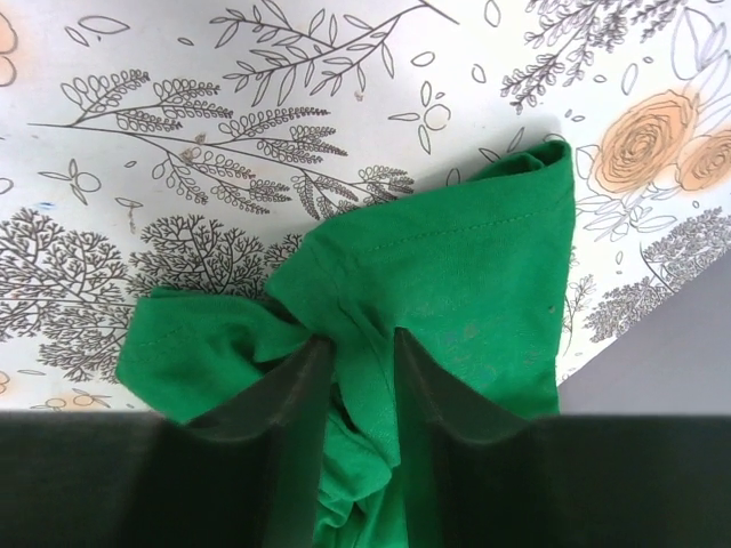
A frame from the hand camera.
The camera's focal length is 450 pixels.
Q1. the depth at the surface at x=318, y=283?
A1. about 15 centimeters

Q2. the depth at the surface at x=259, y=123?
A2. about 12 centimeters

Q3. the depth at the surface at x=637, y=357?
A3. about 27 centimeters

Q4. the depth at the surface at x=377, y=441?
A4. about 18 centimeters

